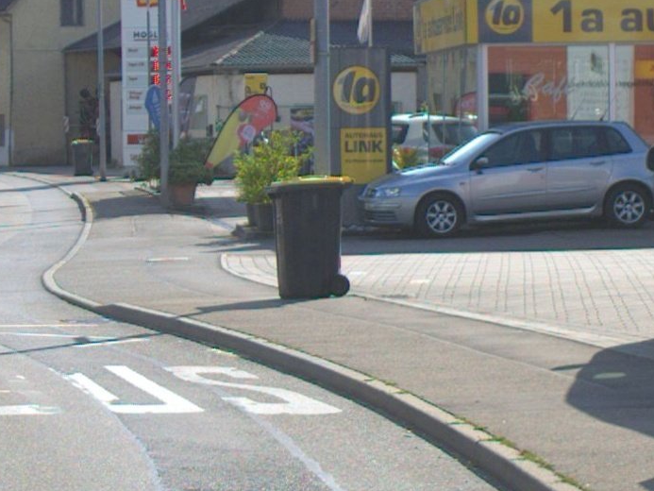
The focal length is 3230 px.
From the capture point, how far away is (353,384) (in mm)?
21048

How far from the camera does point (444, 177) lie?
43.8 m

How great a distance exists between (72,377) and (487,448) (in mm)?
5096

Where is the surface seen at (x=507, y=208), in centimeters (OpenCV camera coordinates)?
(243, -50, 4389)

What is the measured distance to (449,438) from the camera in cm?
1734

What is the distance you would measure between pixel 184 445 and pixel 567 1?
97.1 feet

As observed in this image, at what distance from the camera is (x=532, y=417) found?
1722 cm

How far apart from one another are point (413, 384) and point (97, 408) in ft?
6.37

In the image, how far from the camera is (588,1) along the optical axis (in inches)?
1806

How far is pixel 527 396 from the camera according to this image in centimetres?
1846

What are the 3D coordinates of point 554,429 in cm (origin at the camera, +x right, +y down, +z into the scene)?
(116, 93, 1663)

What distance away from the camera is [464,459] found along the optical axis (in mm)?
16280

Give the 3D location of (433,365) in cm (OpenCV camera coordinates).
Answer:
(68, 77, 2081)

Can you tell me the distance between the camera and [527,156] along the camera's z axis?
144 ft

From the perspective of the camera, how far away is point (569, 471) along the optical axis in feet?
47.9
